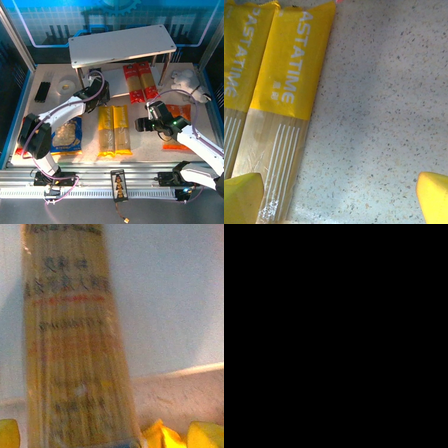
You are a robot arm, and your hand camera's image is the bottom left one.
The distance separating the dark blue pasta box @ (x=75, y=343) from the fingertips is 0.08 m.
